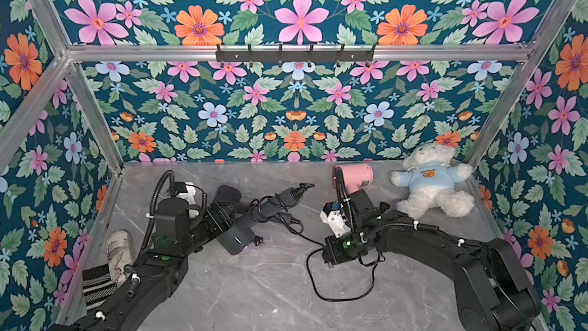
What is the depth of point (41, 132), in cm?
89.6
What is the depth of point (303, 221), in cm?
106.7
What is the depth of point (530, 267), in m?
0.993
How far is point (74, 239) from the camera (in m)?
1.040
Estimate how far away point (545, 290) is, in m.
0.948
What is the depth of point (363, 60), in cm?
94.4
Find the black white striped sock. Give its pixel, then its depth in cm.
(92, 277), 96.2 cm
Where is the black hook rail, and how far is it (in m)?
(250, 56), 0.934 m
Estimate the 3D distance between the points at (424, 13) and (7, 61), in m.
0.940
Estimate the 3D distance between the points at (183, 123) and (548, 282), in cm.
108.6
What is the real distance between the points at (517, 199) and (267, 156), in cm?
74.9
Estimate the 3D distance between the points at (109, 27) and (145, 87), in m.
0.177
